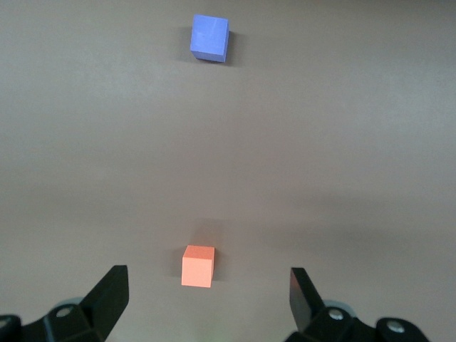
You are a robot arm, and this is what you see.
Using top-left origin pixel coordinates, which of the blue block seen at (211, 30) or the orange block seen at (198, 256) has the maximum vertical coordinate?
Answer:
the orange block
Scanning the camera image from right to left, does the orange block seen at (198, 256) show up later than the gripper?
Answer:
yes
